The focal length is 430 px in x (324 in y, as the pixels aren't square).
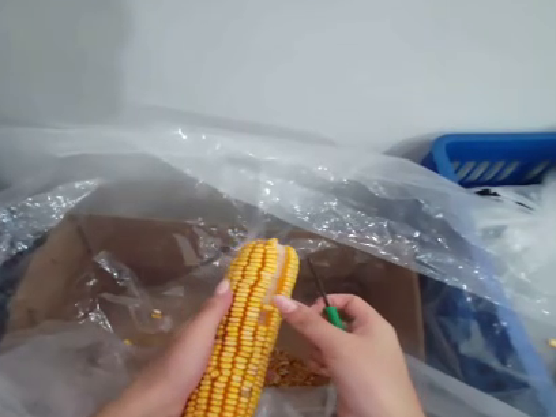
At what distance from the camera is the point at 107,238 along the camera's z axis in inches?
21.83

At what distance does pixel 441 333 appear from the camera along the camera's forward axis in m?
0.402

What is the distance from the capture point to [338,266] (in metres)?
0.547

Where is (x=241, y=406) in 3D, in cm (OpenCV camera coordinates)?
(-2.1, 15.7, 23.2)

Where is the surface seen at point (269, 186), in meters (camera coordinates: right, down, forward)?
(-0.008, -0.021, 0.349)

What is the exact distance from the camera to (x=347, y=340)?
9.56 inches

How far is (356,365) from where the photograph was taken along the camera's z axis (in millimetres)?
228

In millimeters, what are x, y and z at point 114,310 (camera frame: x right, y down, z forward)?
(-184, 150, 445)

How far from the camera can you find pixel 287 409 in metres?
0.369

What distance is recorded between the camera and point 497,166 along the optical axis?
0.608m

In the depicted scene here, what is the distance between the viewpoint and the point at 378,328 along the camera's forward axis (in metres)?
0.261

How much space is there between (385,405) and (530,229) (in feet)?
1.119

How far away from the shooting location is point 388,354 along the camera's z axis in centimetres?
24.1
